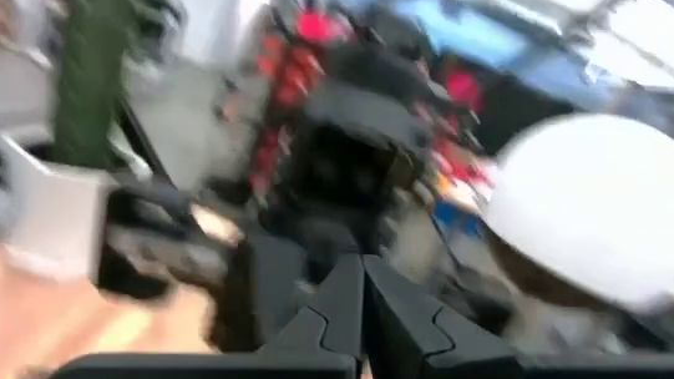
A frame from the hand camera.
### How far back from the lens is pixel (436, 251), in centimeters? Round it.
267cm

### How far away does pixel (417, 161) sit from the point where this was shot, in centimeters? Round it.
18cm

### How far does the camera sit from pixel (522, 75), in centimeters? Round it.
436cm

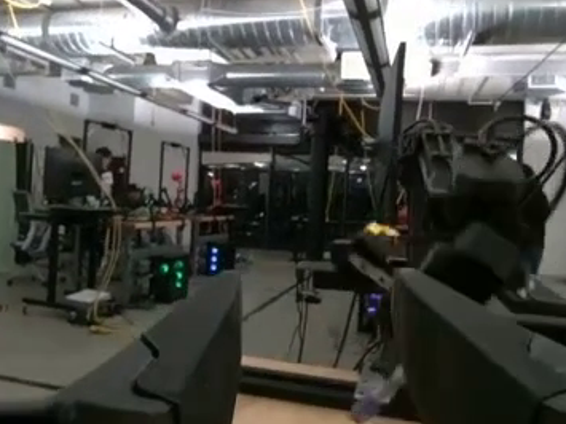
### How far back from the lens is pixel (217, 141), in centimeters? Round it.
591cm

### How far away does pixel (198, 157) sit from the point where this was shot, in centimeters? Round it.
591cm

### How far does the camera sit from pixel (445, 27), in centimeters? Round it.
417cm

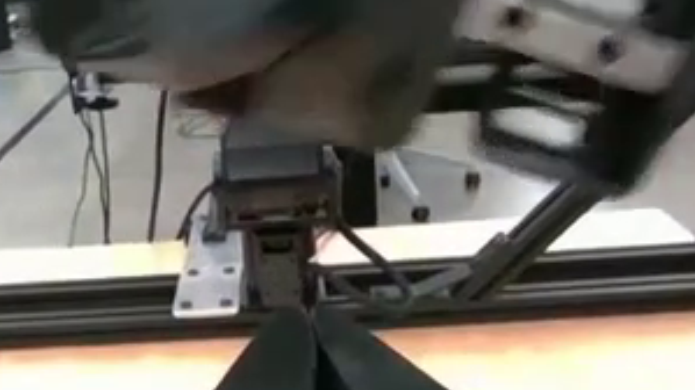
### How far back from the lens is pixel (29, 235), in centimeters? Round it.
282cm

### How far away does pixel (656, 291) sit from the point where this was shot, in centimeters? Round it.
58cm

### How far does the camera sit from pixel (517, 117), in centimeters? Round it.
18cm

